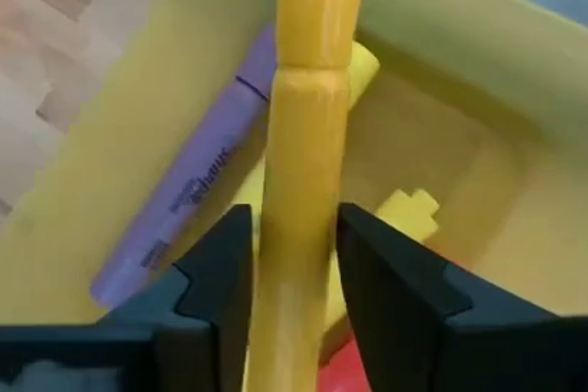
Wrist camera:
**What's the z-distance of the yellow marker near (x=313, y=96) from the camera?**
9 centimetres

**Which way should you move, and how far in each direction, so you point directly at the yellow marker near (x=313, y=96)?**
0 centimetres right, 3 centimetres up

